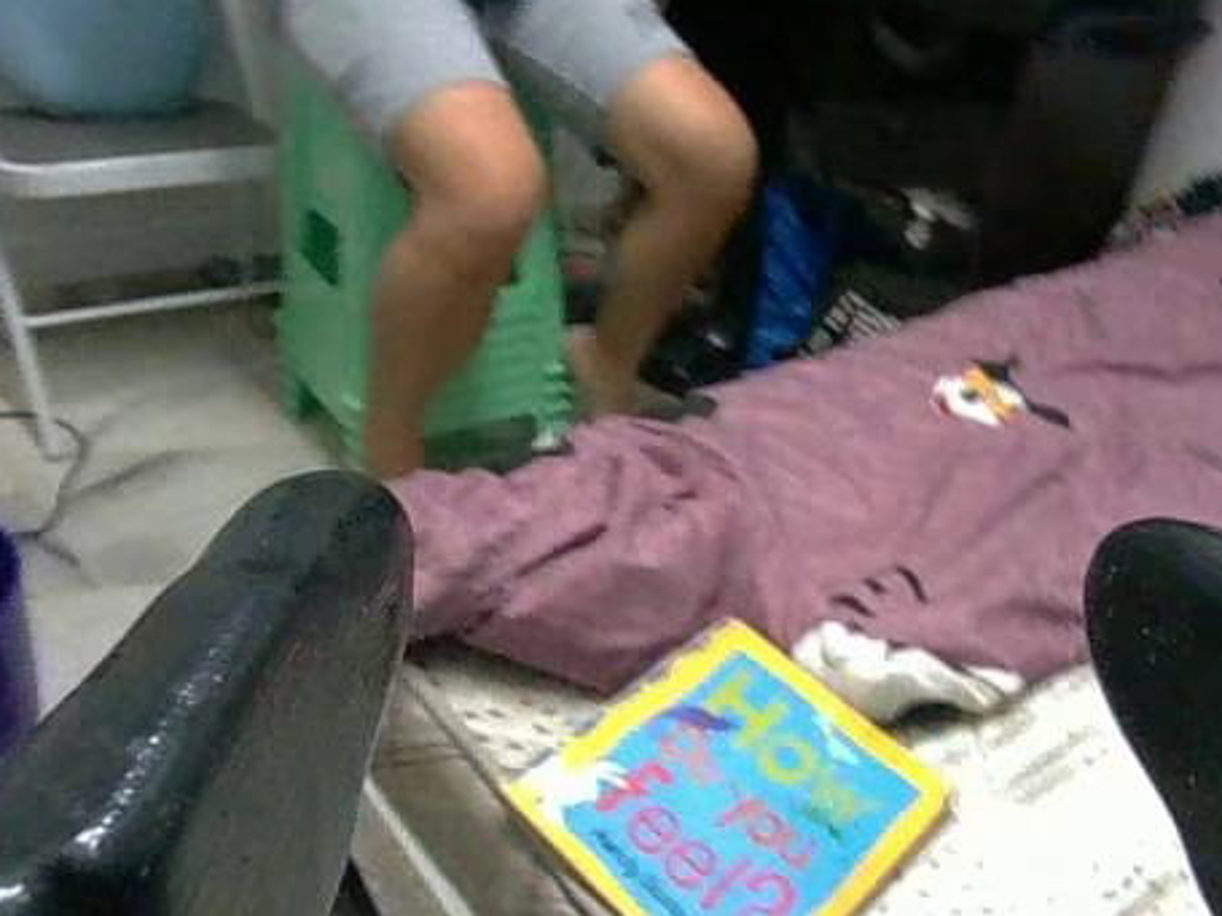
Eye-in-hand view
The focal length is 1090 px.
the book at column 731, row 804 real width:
166 millimetres
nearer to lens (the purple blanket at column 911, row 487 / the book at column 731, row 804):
the book
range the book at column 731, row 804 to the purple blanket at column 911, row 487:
350 millimetres
